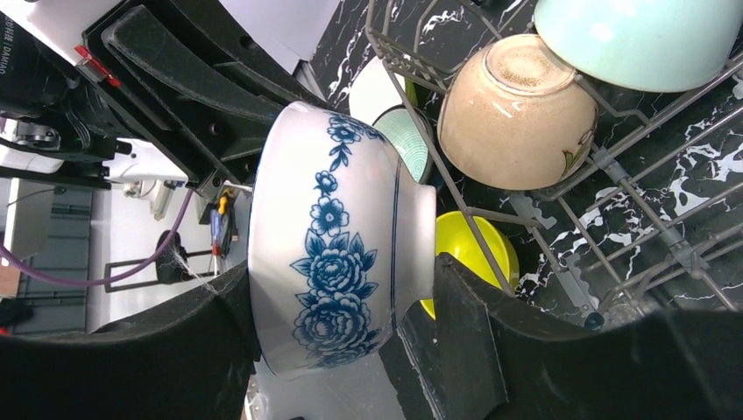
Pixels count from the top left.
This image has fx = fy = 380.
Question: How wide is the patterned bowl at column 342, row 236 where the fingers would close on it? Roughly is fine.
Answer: 64 millimeters

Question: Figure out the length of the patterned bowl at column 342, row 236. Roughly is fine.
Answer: 92 millimeters

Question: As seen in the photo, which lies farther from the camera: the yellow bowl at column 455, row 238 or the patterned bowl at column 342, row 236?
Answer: the yellow bowl

